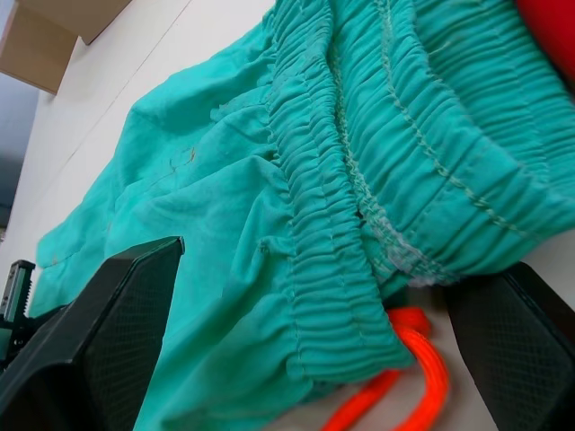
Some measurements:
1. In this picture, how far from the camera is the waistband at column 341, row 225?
8.1 centimeters.
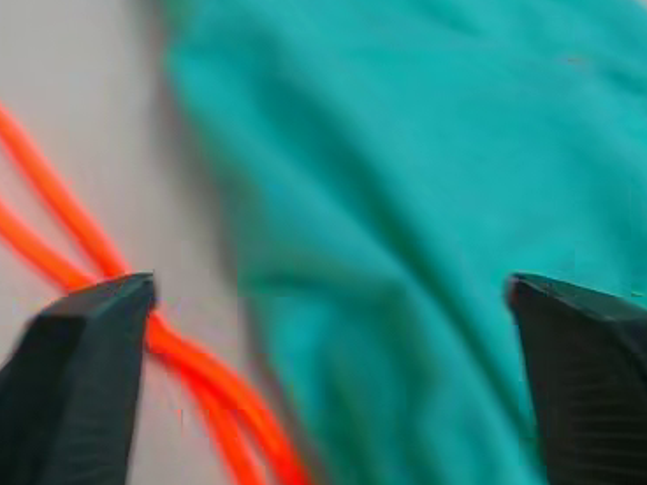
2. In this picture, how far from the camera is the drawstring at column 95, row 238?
18.0 centimeters.
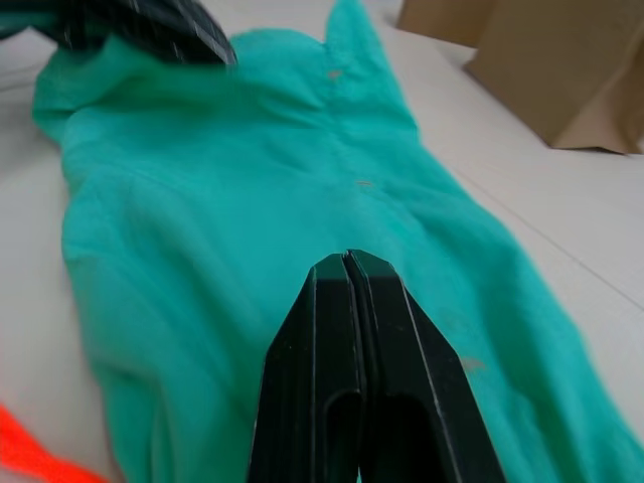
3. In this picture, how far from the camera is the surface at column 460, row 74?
53.6 centimeters.
